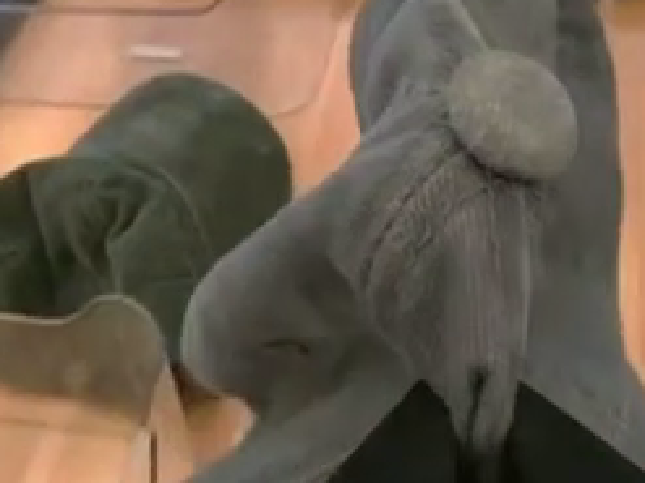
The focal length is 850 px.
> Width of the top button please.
0.021 m
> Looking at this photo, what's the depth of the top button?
0.111 m
